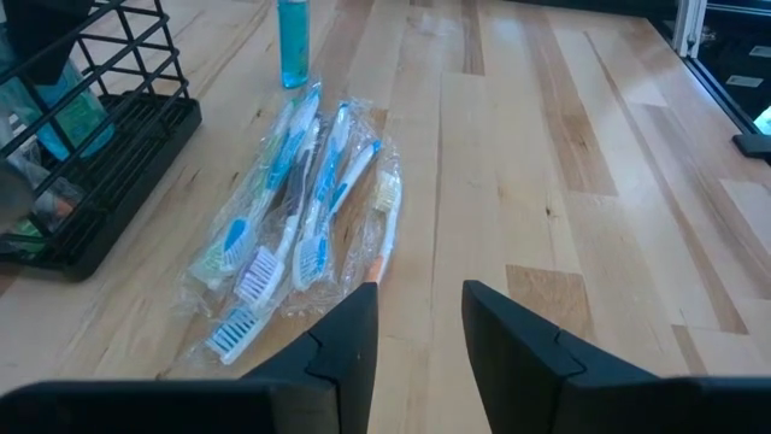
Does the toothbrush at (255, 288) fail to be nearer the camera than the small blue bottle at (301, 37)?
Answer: No
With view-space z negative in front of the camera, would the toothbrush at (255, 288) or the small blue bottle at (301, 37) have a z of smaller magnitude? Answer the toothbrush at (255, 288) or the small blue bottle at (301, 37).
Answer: The toothbrush
